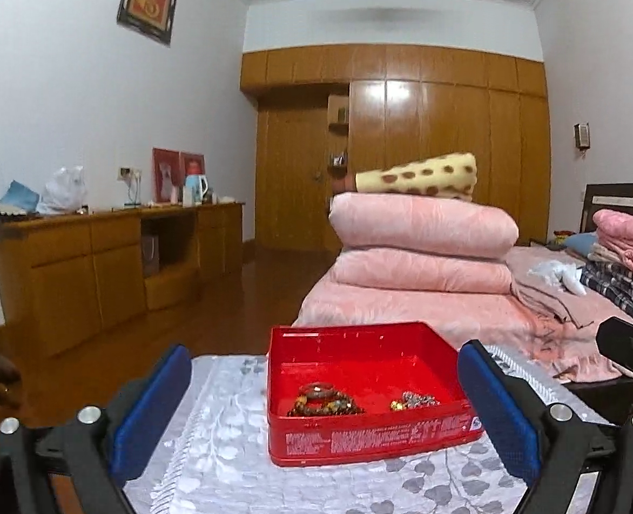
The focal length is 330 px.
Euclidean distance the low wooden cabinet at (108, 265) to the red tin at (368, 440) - 1611 millimeters
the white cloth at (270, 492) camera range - 250 millimeters
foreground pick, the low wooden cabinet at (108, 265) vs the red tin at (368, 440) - The red tin
